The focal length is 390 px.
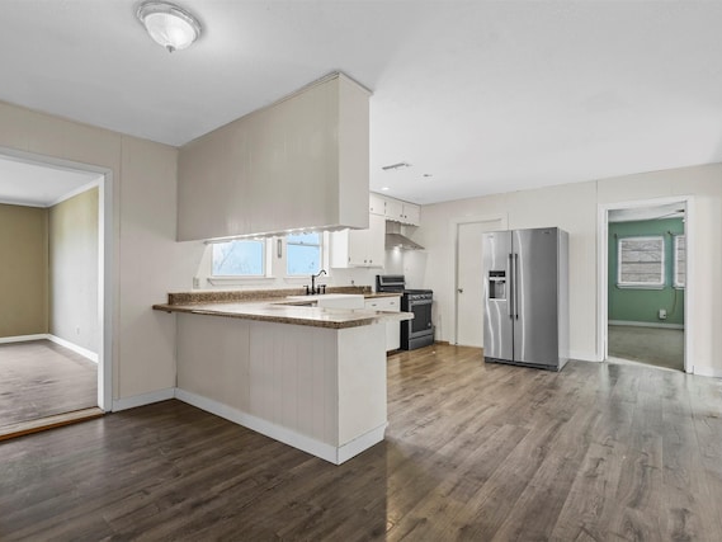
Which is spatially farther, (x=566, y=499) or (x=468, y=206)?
(x=468, y=206)

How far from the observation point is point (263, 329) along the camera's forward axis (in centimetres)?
288

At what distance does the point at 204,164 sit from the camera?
3.51 meters

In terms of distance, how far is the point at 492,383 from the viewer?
13.8 feet

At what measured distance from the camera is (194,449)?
258 cm

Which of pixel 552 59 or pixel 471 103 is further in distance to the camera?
pixel 471 103

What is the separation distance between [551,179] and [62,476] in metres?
5.76

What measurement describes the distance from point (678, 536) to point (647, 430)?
1400 mm

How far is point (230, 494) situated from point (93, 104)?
2864mm

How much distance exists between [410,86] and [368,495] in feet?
8.29

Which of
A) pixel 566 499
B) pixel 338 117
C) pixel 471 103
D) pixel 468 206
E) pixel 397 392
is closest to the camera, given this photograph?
pixel 566 499

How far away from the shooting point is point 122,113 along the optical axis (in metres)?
2.99

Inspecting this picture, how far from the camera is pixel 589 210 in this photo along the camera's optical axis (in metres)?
5.30

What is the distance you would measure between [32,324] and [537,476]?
26.9ft

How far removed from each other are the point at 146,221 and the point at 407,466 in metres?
3.08

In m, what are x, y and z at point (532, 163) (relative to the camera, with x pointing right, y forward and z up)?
(1.95, 4.44, 1.23)

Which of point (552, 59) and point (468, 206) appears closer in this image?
point (552, 59)

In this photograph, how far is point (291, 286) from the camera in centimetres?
491

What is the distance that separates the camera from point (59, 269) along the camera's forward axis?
6.47 meters

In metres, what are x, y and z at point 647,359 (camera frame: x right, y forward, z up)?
(3.98, 5.44, -1.23)

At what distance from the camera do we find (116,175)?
3383 millimetres

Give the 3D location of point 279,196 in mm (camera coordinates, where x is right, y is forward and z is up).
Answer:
(-597, 2819, 550)

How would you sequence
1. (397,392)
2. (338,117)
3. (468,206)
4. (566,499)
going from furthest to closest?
(468,206), (397,392), (338,117), (566,499)
